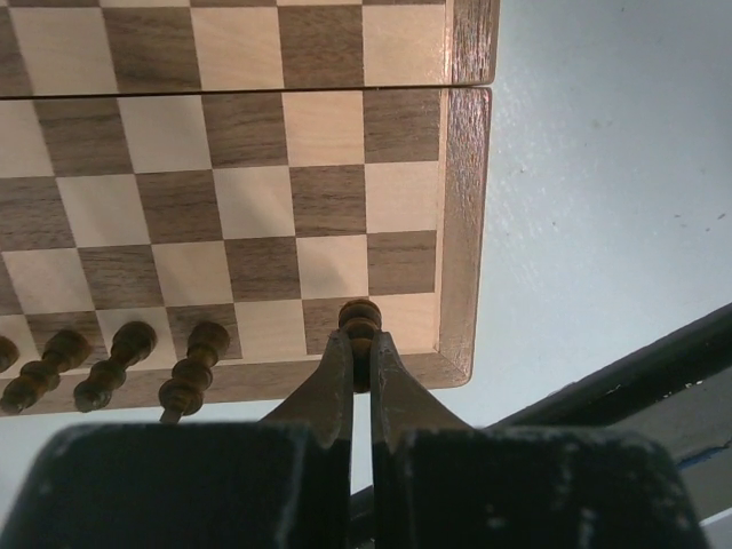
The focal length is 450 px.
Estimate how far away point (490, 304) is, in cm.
23.8
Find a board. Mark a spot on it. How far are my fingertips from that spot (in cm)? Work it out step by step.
Where the fingertips would meet: pixel (364, 331), depth ~ 14.9 cm
Board: pixel (247, 212), depth ~ 18.4 cm
Forward = object depth - fingertip depth = 18.4 - 14.9 = 3.5 cm
Right of the fingertips ~ -4.9 cm
Down from the fingertips ~ -4.5 cm
Total distance = sqrt(forward**2 + right**2 + down**2) = sqrt(3.5**2 + (-4.9)**2 + (-4.5)**2) = 7.5 cm
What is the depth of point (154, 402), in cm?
21.7
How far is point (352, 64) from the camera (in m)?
0.166
